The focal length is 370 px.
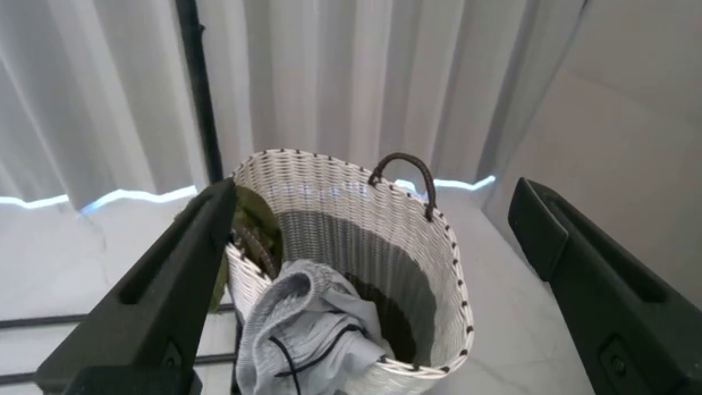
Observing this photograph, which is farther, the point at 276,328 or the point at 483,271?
the point at 483,271

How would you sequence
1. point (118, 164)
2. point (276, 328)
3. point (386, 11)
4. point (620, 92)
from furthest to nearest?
point (118, 164)
point (386, 11)
point (620, 92)
point (276, 328)

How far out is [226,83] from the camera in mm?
1122

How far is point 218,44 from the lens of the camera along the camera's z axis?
1.053 metres

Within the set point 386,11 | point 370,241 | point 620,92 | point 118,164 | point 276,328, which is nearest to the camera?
point 276,328

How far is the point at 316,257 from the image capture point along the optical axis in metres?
0.883

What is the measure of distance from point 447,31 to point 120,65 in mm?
963

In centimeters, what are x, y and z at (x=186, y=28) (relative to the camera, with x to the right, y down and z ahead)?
(-22.1, -22.6, 49.0)

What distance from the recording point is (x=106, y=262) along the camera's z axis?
1.046 meters

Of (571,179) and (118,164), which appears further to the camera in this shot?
(118,164)

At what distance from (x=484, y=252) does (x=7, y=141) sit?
153.7 cm

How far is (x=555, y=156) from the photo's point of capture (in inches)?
43.42

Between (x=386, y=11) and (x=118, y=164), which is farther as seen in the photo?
(x=118, y=164)

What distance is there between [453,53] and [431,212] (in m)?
0.732

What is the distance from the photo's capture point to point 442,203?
1400mm

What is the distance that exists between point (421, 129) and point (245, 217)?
907 mm

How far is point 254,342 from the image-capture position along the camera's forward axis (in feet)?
1.269

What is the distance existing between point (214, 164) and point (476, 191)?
3.666 feet

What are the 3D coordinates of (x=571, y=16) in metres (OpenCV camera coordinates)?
(0.699, -0.575, 1.168)

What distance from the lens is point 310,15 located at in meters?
1.057

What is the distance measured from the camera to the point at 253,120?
46.46 inches

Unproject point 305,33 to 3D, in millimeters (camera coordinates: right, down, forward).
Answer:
(-134, -482, 1082)

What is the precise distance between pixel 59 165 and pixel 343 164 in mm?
998
